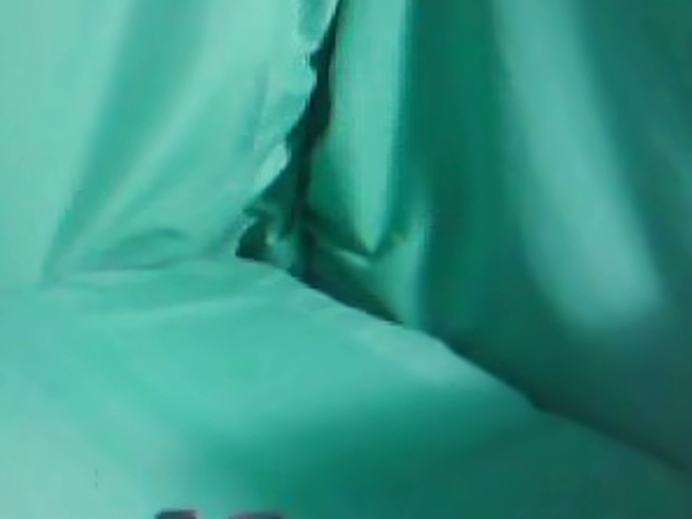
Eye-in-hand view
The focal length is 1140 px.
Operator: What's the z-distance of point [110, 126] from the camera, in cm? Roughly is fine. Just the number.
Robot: 99
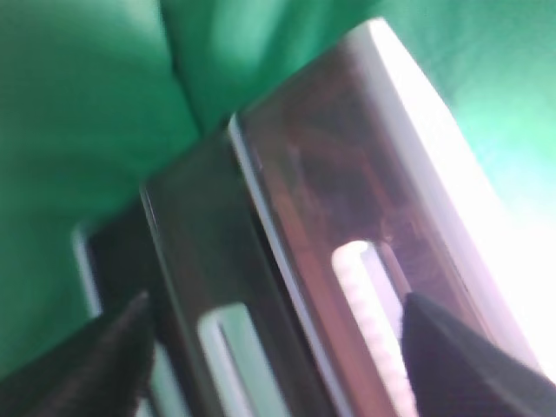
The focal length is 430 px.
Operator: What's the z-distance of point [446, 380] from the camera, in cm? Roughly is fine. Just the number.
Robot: 9
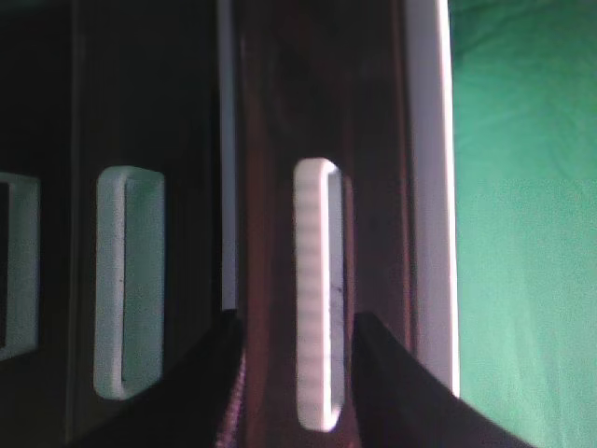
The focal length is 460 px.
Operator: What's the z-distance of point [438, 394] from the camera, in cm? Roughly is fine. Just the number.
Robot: 8
